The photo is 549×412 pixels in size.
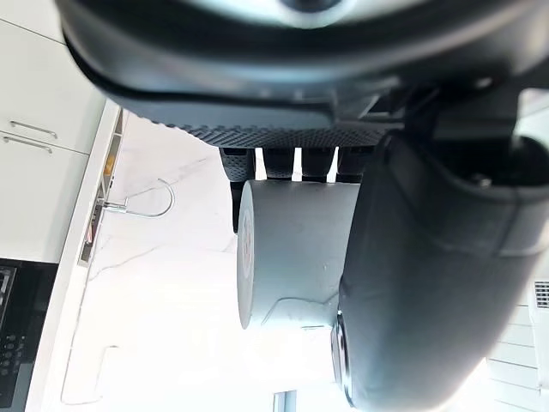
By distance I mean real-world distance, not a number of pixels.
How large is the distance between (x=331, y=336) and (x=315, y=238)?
0.119 ft

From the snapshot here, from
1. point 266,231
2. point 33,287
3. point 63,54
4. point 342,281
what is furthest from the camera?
point 63,54

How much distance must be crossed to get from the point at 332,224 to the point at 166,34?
7.6cm

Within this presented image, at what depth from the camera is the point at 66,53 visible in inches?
39.76

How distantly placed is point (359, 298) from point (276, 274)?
0.044 metres

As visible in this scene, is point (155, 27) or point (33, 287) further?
point (33, 287)

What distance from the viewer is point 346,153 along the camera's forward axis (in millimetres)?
113

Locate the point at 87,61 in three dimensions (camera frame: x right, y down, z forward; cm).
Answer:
(-3.8, -2.9, 4.7)

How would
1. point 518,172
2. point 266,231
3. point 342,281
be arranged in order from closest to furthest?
point 518,172 → point 342,281 → point 266,231

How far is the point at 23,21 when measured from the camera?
2.922 ft

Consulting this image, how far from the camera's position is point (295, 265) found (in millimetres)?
100

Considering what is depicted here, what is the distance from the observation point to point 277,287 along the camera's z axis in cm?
10.1

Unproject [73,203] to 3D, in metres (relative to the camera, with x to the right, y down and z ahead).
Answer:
(-0.792, -0.052, 0.932)

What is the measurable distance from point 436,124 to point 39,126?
133.6 centimetres

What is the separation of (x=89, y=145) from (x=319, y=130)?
1.255 m

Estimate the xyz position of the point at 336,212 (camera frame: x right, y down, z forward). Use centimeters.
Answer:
(2.0, -0.2, 10.3)

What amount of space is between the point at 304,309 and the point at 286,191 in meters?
0.049

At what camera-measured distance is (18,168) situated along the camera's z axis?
87.7cm

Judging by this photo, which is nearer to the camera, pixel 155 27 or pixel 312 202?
pixel 155 27

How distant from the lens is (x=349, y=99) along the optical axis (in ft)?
0.167

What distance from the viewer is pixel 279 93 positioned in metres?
0.050

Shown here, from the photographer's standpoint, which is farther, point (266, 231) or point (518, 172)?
point (266, 231)

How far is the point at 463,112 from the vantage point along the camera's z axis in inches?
1.75
